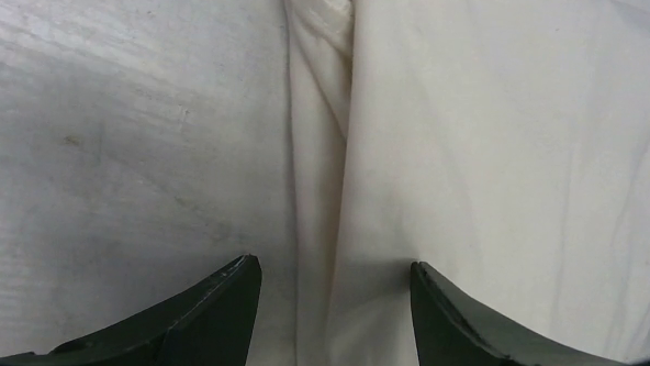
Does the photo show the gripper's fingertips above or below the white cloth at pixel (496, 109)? below
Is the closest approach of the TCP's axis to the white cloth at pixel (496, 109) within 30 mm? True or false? false
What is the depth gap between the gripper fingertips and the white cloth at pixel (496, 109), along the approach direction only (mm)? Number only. 61
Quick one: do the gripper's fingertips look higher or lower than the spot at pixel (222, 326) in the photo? higher
